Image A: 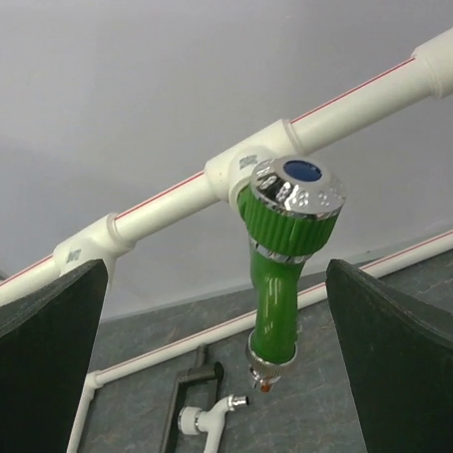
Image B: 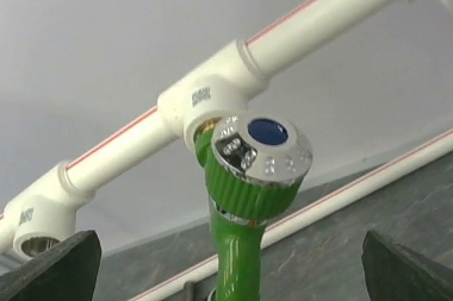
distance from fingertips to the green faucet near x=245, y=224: 3.5 centimeters.
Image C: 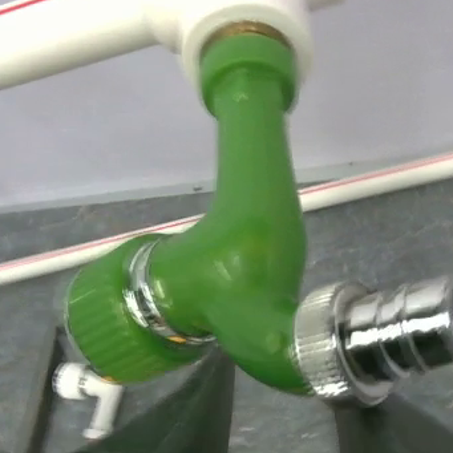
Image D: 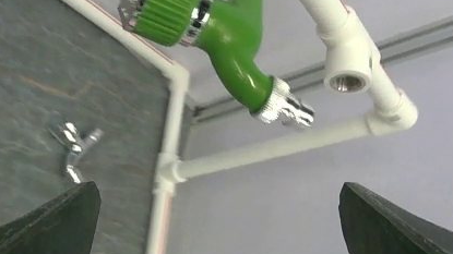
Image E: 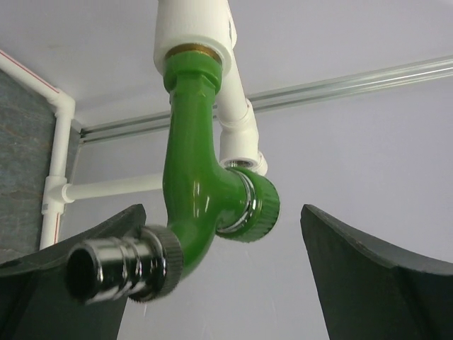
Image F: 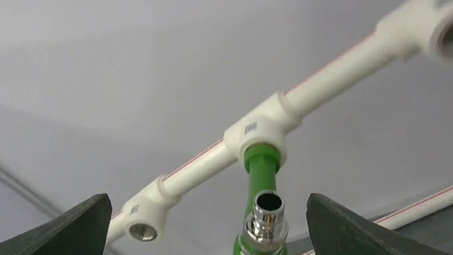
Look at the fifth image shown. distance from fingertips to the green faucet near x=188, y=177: 4.7 centimeters.
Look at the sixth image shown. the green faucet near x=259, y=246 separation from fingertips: 5.0 centimeters.
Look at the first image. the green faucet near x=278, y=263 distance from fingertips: 2.8 centimeters.
